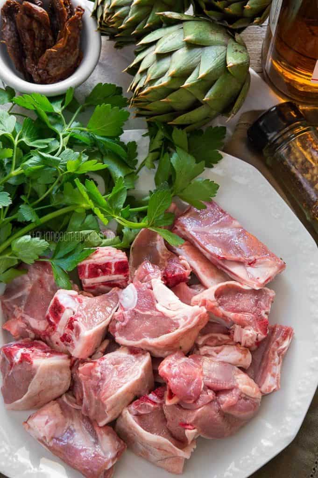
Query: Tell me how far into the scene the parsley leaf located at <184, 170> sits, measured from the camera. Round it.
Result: Approximately 65 centimetres.
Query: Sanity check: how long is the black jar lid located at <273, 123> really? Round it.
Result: Approximately 5 centimetres.
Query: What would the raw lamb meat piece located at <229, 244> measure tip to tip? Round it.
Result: Approximately 9 centimetres.
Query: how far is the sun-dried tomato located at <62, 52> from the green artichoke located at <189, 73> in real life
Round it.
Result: Approximately 11 centimetres.
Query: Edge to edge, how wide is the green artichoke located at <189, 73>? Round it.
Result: Approximately 9 centimetres.
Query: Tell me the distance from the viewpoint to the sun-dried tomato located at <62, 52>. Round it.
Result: Approximately 67 centimetres.
